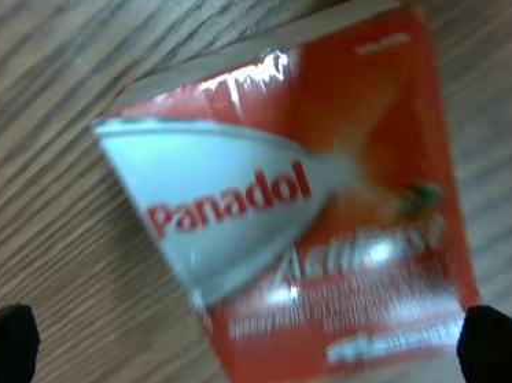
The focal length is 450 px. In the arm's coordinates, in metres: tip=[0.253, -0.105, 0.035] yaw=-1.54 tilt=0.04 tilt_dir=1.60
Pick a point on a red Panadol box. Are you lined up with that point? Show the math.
Red Panadol box: pixel (275, 144)
Going straight down, the gripper lands at: (244, 287)
Error right in the image ≈ 0.006 m
Error up in the image ≈ 0.036 m
Image right, in the arm's axes = (cos(yaw), sin(yaw)) = (cos(-1.54), sin(-1.54)) = (0.031, -1.000)
Image up, in the arm's axes = (-sin(yaw), cos(yaw)) = (1.000, 0.031)
Move = error right · image right + error up · image up = 0.006 · (0.031, -1.000) + 0.036 · (1.000, 0.031) = (0.036, -0.005) m
Goal = tip + move = (0.253, -0.105) + (0.036, -0.005) = (0.289, -0.110) m
Length of the move = √(0.036² + (-0.005)²) = 0.036 m
Lined up (within 0.02 m)? 0.036 ≥ 0.02, so no
